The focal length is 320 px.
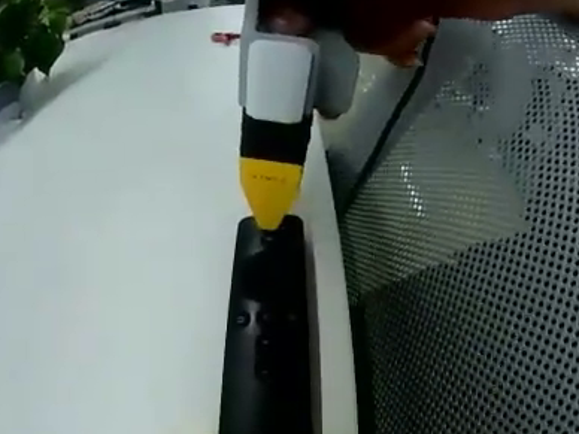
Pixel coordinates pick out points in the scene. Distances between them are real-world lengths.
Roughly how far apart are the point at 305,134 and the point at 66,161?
0.271m

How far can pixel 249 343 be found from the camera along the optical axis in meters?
0.118

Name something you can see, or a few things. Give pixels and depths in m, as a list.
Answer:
- remote control [263, 361]: 0.113 m
- white table [42, 318]: 0.142 m

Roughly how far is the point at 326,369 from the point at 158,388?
8.0cm

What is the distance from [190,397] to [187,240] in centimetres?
9.6

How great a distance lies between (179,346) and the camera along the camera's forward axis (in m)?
0.139

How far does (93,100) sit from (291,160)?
0.404 meters

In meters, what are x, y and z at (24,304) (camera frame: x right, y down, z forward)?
(-0.174, 0.048, 0.148)

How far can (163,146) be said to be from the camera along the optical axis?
0.266 m

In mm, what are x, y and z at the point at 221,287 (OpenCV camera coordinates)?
(-37, 37, 164)

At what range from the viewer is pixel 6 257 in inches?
6.87

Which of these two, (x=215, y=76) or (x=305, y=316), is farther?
(x=215, y=76)

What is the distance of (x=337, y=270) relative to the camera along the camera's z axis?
17.2 centimetres

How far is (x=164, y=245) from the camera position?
18.4 cm

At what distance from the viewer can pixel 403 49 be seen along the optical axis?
110 mm

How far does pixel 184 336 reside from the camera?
14.3 centimetres

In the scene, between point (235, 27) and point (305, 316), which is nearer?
point (305, 316)

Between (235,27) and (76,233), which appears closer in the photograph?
(76,233)
